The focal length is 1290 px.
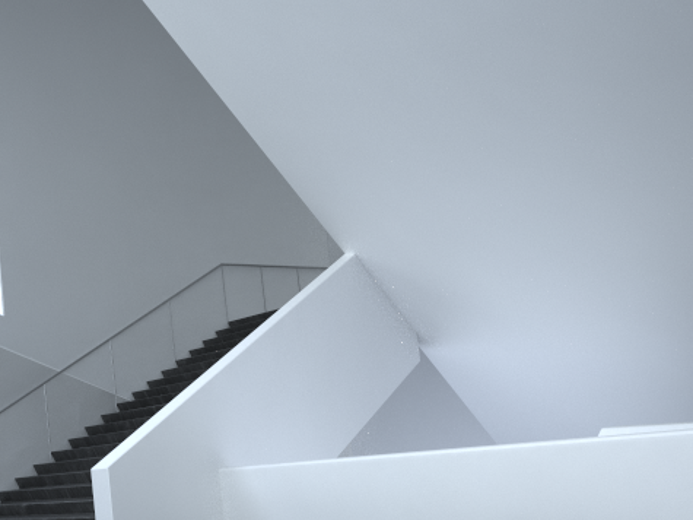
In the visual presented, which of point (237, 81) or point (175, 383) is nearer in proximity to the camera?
point (237, 81)

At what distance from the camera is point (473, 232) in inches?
593

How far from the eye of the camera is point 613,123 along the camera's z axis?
37.9 ft

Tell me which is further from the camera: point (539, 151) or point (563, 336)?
point (563, 336)

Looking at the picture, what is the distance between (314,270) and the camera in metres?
26.6

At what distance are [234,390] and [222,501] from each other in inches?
50.9

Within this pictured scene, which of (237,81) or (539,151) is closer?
(539,151)

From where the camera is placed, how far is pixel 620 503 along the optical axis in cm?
958

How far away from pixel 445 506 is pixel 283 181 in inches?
619

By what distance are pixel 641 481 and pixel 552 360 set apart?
7.63m

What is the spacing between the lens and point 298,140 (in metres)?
15.6

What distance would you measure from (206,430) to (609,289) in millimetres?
4679

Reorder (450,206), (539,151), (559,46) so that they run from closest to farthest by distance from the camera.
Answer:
(559,46), (539,151), (450,206)

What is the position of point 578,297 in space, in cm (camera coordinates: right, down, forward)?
(265, 43, 1496)

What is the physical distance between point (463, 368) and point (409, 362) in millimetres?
1025

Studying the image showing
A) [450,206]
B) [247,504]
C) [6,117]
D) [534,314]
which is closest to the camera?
[247,504]

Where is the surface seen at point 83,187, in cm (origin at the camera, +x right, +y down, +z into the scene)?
(-448, -123, 2187)

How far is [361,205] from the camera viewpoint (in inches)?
639

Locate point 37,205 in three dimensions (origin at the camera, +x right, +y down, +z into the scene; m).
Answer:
(-5.07, -0.90, 20.99)

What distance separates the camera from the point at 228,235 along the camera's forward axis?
24.6m

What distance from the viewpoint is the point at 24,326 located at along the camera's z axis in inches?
801

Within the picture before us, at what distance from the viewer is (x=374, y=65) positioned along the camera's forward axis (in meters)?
13.0

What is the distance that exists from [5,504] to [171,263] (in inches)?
249
